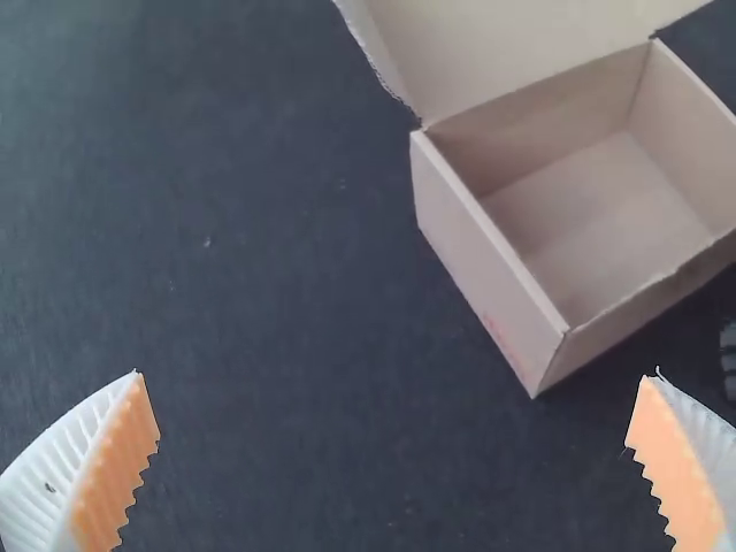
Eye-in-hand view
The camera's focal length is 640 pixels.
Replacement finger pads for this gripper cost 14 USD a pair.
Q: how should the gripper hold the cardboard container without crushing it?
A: Lightly, by one side wall
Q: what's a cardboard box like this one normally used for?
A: It's normally used for storing or shipping small items.
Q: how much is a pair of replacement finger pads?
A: A pair costs 14 USD.
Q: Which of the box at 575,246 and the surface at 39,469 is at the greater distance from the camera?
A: the box at 575,246
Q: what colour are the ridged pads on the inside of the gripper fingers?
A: The ridged pads are orange.
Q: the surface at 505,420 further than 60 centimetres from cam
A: nope
